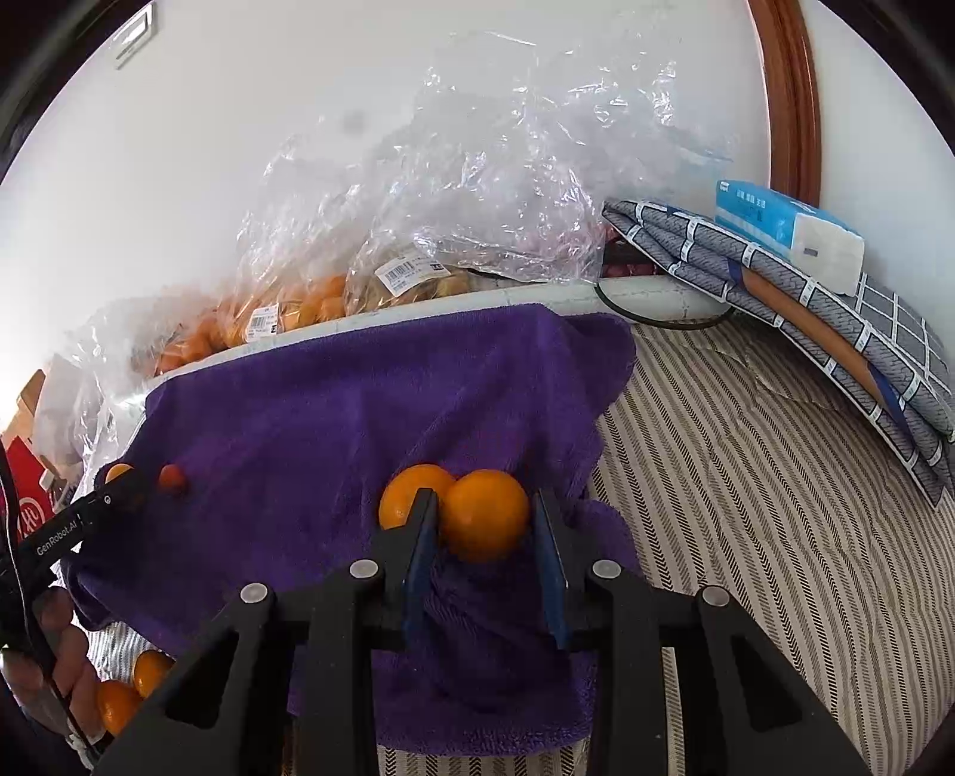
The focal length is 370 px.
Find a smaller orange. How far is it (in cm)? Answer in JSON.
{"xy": [396, 502], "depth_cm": 13.2}
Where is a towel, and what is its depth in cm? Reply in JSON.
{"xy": [290, 440], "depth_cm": 20.6}
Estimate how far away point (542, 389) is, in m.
0.18
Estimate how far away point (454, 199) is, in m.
0.27
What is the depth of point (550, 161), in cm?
19.9
